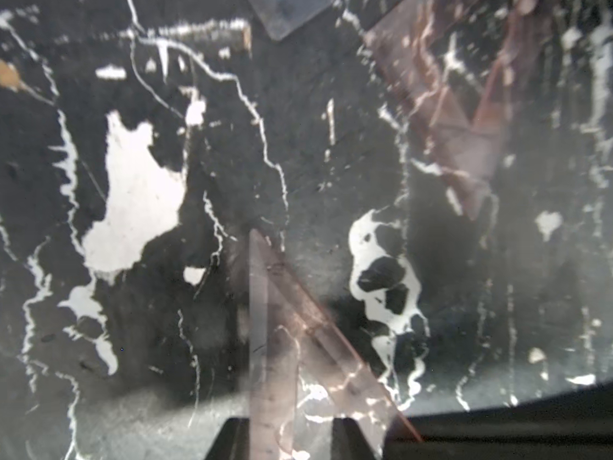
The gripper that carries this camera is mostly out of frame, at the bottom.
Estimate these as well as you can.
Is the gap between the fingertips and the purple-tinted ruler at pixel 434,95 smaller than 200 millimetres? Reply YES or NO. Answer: YES
